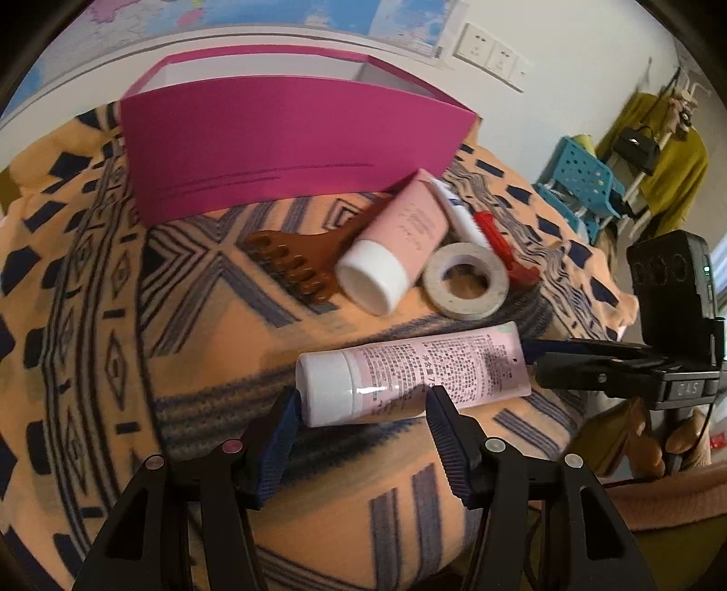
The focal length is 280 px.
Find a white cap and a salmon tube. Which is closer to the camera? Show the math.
White cap: at (329, 388), depth ≈ 10.8 cm
Salmon tube: at (400, 237), depth ≈ 16.8 cm
Compare the depths: 10.8 < 16.8
Closer: white cap
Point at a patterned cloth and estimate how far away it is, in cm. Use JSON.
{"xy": [136, 318], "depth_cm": 12.2}
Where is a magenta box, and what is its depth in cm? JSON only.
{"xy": [291, 141], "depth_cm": 16.5}
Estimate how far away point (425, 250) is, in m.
0.18
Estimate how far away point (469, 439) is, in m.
0.08
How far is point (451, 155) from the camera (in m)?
0.24
